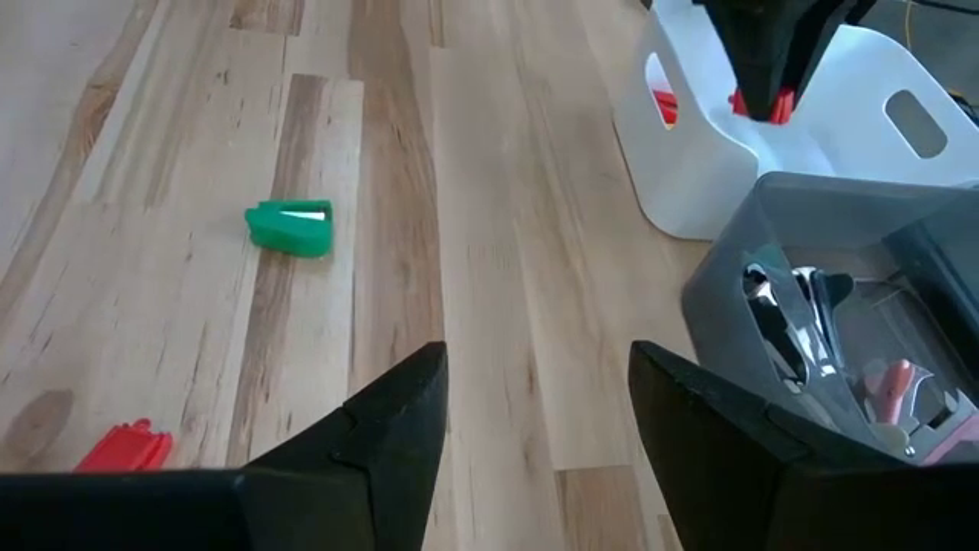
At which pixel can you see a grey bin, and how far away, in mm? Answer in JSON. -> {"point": [809, 331], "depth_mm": 189}
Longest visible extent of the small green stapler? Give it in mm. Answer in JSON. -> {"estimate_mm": 38}
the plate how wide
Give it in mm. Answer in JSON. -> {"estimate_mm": null}
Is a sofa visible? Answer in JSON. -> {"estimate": false}
